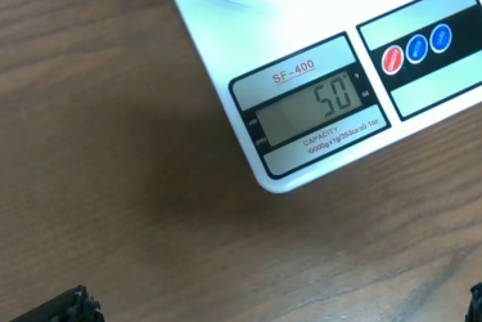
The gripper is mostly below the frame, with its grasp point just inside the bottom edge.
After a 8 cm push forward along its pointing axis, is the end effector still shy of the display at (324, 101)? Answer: Yes.
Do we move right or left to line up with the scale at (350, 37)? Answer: right
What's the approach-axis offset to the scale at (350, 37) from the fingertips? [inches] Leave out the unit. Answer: 6.1
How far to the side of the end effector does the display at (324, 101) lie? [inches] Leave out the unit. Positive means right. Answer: +0.8
